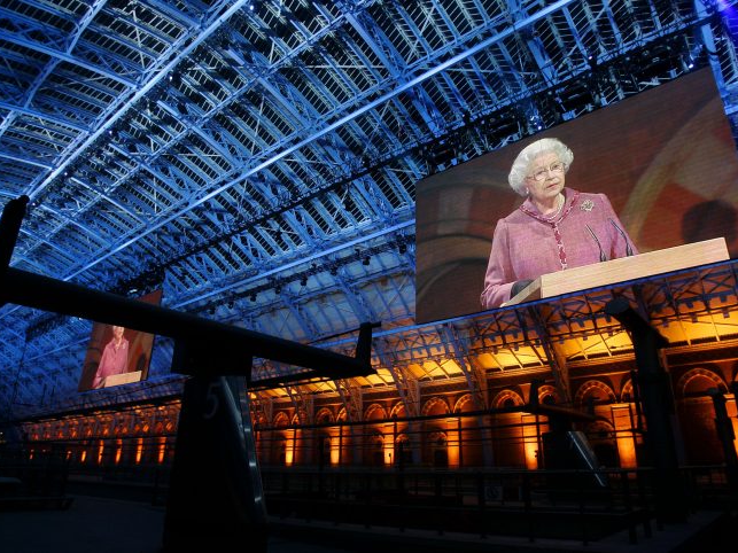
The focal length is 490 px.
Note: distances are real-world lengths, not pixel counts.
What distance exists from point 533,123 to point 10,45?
20.0 meters

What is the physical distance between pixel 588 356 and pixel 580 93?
12.5 meters

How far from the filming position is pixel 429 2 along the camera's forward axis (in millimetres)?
16274

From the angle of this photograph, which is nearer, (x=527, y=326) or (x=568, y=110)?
(x=568, y=110)

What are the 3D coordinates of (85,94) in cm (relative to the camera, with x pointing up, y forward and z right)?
(775, 2088, -1208)

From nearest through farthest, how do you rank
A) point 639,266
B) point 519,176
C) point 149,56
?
point 639,266 < point 519,176 < point 149,56

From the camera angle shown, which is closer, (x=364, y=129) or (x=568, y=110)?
(x=568, y=110)

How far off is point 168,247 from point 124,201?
12.3ft

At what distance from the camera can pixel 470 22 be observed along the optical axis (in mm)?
15950

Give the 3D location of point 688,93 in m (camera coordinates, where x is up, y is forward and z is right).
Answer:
(4.59, 12.35, 8.00)

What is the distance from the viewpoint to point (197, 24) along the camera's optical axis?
16746mm

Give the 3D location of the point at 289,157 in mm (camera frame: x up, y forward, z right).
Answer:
(5225, 21598, -3486)

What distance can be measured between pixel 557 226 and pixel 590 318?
26.8 feet

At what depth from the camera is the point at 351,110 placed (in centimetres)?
1889

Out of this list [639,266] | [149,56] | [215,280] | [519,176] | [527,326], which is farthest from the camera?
[215,280]

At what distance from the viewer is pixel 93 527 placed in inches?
271

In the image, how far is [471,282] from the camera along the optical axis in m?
14.4

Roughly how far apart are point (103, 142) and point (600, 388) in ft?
82.3

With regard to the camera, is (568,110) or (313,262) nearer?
(568,110)

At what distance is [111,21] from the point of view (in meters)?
18.0

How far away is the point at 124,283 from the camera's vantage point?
2962 cm

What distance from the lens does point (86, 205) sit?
88.5 feet

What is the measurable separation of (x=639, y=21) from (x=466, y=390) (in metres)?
18.2
